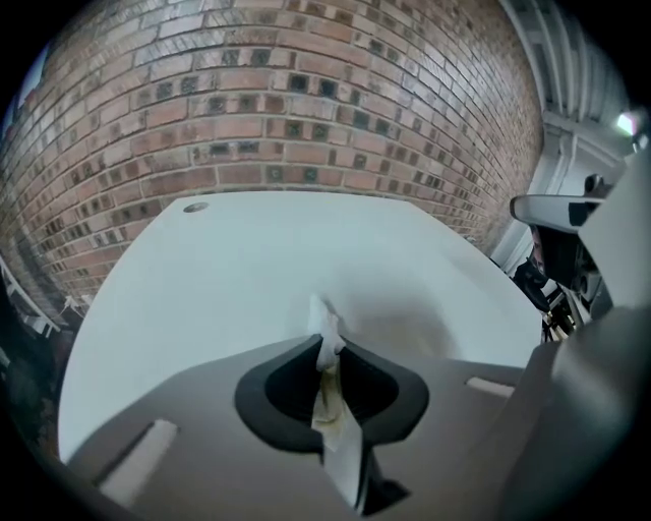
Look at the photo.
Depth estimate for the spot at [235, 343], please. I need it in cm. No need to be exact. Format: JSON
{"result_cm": 11}
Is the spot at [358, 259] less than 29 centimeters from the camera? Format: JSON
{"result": true}
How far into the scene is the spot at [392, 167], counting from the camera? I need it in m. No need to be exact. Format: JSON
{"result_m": 0.46}
